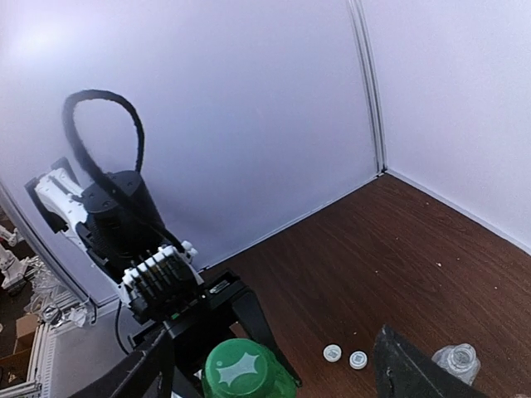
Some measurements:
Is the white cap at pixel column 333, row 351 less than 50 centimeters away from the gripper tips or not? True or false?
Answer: True
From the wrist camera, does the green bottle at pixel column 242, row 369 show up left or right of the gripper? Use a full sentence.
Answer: For alignment with the green bottle at pixel column 242, row 369, the direction of travel is left.
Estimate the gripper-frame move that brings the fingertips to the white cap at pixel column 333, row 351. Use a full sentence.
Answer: Using the gripper's own axes, the move from the fingertips to the white cap at pixel column 333, row 351 is 11.0 centimeters to the right, 34.0 centimeters down and 23.1 centimeters forward.
